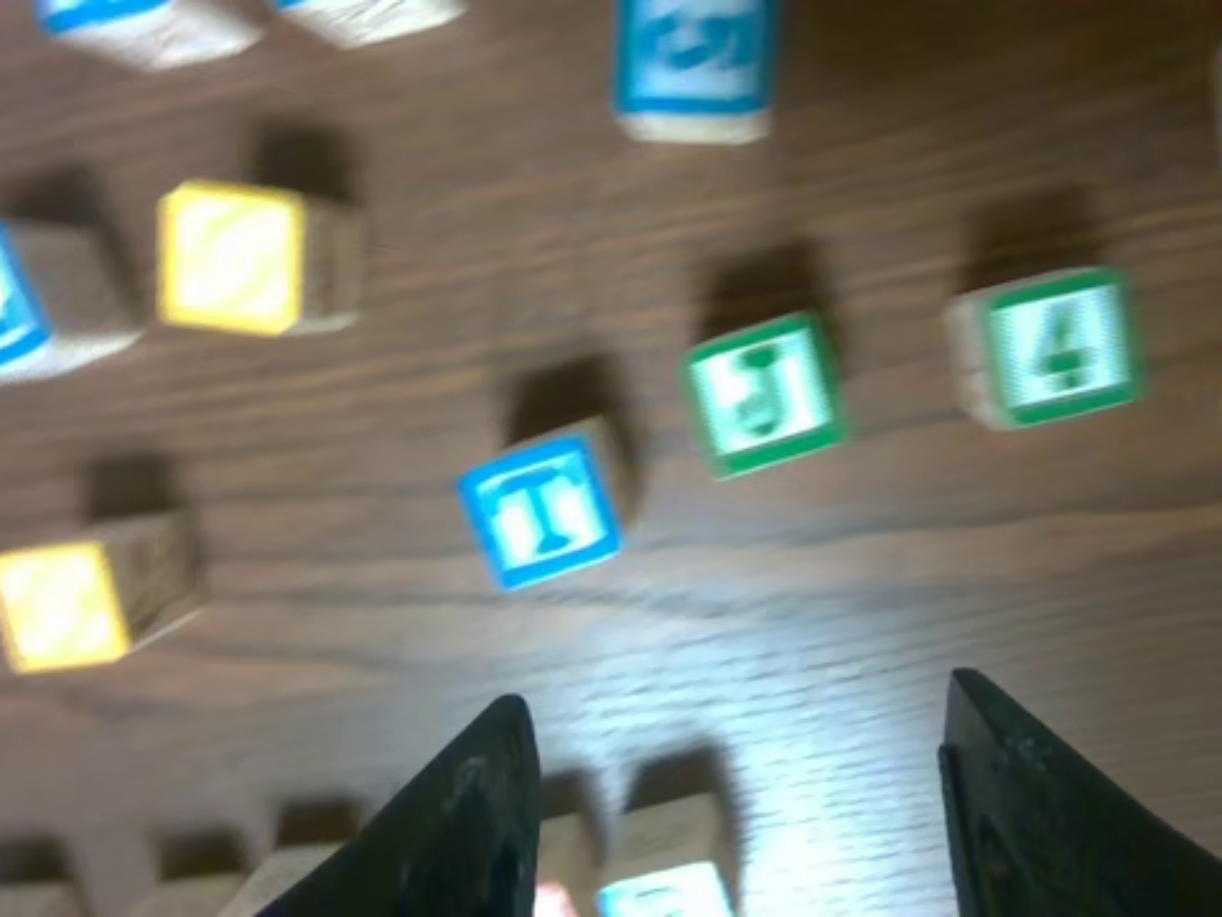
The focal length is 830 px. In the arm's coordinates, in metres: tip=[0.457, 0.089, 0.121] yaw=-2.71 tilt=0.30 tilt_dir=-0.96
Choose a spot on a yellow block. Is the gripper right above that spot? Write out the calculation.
Yellow block: at (49, 584)
Spot straight below the gripper: (745, 523)
Gap right in the picture ≈ -0.171 m
Gap up in the picture ≈ -0.014 m
Picture right, in the arm's axes = (cos(yaw), sin(yaw)) = (cos(-2.71), sin(-2.71)) = (-0.908, -0.418)
Picture up, in the arm's axes = (-sin(yaw), cos(yaw)) = (0.418, -0.908)
Move = gap right × picture right + gap up × picture up = -0.171 × (-0.908, -0.418) + (-0.014) × (0.418, -0.908) = (0.149, 0.084) m
Goal = tip + move = (0.457, 0.089) + (0.149, 0.084) = (0.606, 0.173) m
Length of the move = √(0.149² + 0.084²) = 0.171 m
Lined up (within 0.02 m)? 0.171 ≥ 0.02, so no
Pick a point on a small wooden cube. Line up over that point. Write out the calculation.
Small wooden cube: at (258, 243)
Spot straight below the gripper: (745, 523)
Gap right in the picture ≈ -0.109 m
Gap up in the picture ≈ 0.069 m
Picture right, in the arm's axes = (cos(yaw), sin(yaw)) = (cos(-2.71), sin(-2.71)) = (-0.908, -0.418)
Picture up, in the arm's axes = (-sin(yaw), cos(yaw)) = (0.418, -0.908)
Move = gap right × picture right + gap up × picture up = -0.109 × (-0.908, -0.418) + 0.069 × (0.418, -0.908) = (0.128, -0.017) m
Goal = tip + move = (0.457, 0.089) + (0.128, -0.017) = (0.585, 0.072) m
Length of the move = √(0.128² + (-0.017)²) = 0.129 m
Lined up already (within 0.02 m)? 0.129 ≥ 0.02, so no
